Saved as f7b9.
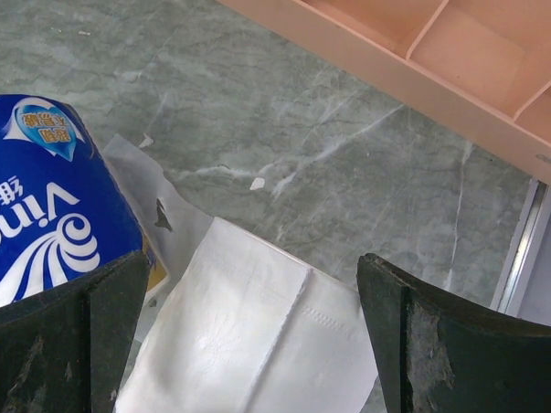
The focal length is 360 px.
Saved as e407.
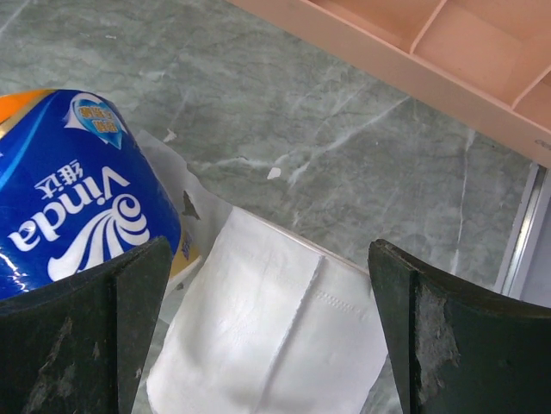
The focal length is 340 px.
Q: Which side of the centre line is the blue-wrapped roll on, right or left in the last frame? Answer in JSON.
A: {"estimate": "left"}
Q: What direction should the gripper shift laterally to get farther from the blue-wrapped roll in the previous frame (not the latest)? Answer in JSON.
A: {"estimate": "right"}
